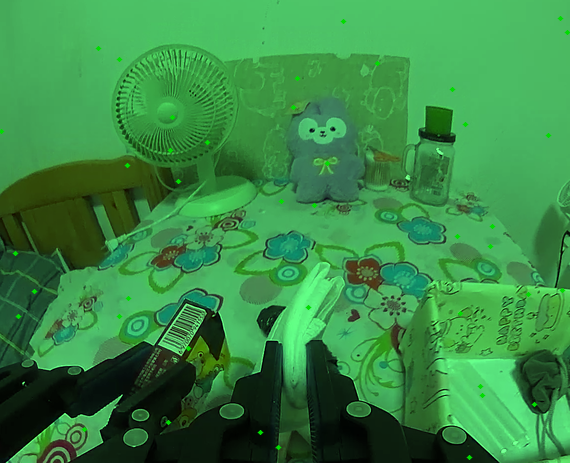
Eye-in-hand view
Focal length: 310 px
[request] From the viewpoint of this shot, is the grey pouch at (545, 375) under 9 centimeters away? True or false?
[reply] false
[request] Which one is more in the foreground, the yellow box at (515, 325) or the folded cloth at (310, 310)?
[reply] the folded cloth
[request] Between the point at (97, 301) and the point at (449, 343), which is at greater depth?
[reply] the point at (97, 301)
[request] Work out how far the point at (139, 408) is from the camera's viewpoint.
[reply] 9.2 centimeters
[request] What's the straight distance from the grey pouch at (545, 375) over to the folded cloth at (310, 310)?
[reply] 23.5 centimeters
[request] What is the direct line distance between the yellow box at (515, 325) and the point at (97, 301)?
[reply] 50.2 centimeters
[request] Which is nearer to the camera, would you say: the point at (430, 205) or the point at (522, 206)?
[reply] the point at (430, 205)
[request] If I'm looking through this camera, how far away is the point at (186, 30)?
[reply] 55.4 centimeters
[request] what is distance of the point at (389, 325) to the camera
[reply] 30.6 centimeters
